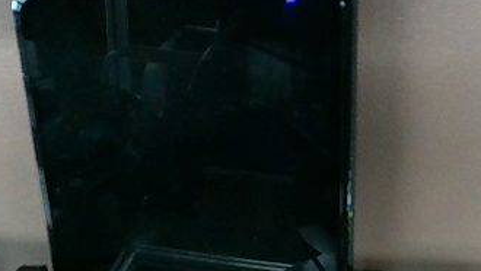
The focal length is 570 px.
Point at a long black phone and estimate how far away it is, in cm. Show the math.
Position in the image: (190, 99)
Edge pixels: (42, 192), (350, 192)
Apparent size = 350 − 42 = 308 px
Actual size ≈ 6.9 cm
Distance from the camera = focal length × actual size / apparent size = 570 × 6.9 / 308 = 12.8 cm
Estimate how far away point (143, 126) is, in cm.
12.0
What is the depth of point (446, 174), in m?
0.129
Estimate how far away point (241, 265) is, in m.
0.127
